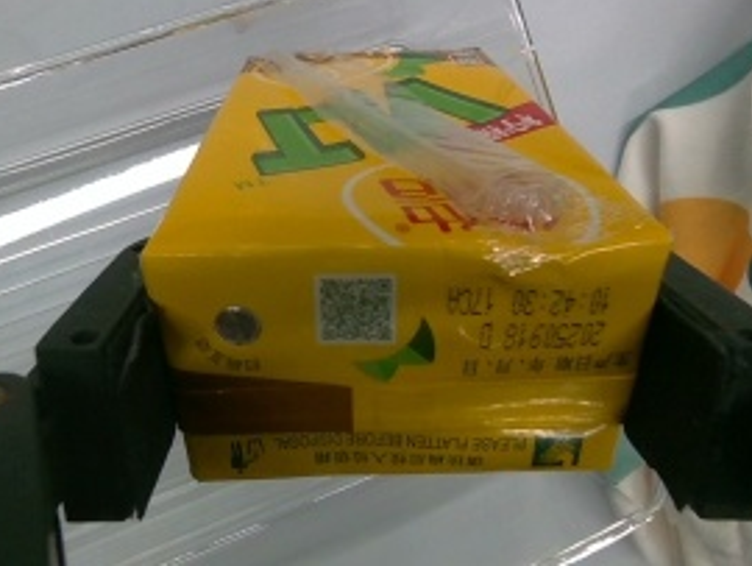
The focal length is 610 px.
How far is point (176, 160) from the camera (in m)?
0.21
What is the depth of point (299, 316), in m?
0.08
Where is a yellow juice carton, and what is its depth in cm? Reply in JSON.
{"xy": [402, 335], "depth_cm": 7.6}
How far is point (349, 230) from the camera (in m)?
0.07
